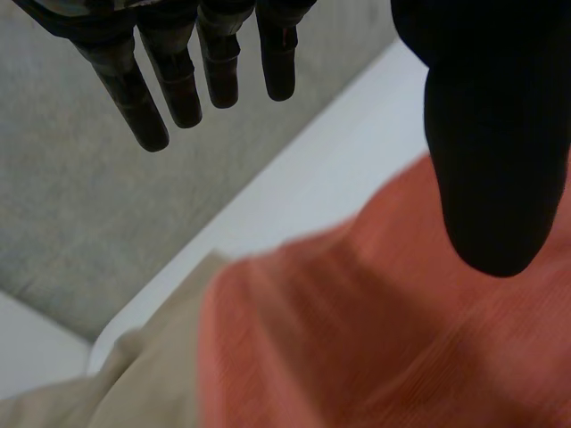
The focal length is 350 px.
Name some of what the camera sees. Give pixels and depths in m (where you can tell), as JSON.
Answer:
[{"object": "beige cloth", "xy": [142, 382], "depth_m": 0.261}, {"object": "towel", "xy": [384, 339]}]

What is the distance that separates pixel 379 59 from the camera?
0.66 m

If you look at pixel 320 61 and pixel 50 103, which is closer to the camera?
pixel 50 103

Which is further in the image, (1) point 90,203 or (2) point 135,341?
(1) point 90,203

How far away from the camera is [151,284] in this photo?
597 millimetres

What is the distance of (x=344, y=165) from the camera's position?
16.84 inches

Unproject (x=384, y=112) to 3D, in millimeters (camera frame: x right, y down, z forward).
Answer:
(130, -138, 461)

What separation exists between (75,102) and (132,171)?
0.409 feet

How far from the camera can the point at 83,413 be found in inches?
11.62

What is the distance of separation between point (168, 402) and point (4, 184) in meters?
0.46

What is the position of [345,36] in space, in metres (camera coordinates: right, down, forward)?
(0.109, -0.333, 0.641)

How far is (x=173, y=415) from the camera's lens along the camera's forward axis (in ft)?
0.72

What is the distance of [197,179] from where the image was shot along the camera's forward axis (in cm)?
60.4

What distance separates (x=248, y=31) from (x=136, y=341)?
495 millimetres

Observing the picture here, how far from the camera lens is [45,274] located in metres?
0.55

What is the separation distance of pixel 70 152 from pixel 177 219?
0.19 meters

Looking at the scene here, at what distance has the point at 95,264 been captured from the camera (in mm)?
576

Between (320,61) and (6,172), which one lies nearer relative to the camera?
(6,172)
